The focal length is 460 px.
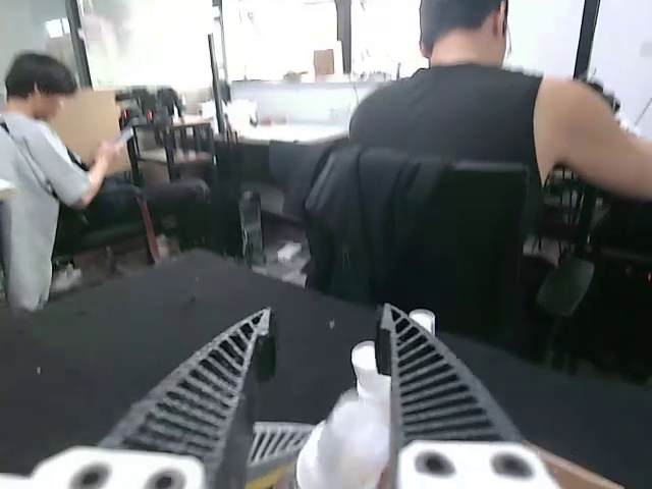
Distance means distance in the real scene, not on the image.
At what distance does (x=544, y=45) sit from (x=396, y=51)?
85.1 centimetres

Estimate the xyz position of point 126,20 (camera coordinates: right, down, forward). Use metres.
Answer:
(-1.284, -1.462, 3.096)

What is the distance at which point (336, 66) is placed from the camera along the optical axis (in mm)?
3017

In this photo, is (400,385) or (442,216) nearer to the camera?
(400,385)

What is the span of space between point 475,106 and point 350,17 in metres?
2.378

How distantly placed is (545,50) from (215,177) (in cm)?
173.0

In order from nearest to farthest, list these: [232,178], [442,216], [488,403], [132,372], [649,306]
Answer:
[488,403]
[132,372]
[442,216]
[649,306]
[232,178]

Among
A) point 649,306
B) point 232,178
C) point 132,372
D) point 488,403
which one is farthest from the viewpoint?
point 232,178

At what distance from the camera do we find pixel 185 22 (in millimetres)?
3303

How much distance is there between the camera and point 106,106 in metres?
2.544

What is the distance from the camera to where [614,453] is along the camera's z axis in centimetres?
38.9

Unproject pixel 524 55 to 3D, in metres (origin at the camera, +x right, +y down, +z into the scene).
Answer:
(0.975, -0.880, 2.212)

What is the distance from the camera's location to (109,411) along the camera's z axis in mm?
437

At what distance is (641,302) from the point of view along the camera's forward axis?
1.308 metres

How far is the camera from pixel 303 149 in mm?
821

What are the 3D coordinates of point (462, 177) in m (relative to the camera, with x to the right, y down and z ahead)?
(0.206, -0.090, 0.669)

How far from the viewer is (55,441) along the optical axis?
0.404 metres

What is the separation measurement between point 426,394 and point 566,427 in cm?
40.8

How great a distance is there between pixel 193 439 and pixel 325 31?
321.1 centimetres

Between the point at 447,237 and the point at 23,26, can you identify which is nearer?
the point at 447,237

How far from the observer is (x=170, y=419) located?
0.089 meters

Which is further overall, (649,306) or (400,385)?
(649,306)

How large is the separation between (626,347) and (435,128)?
42.36 inches
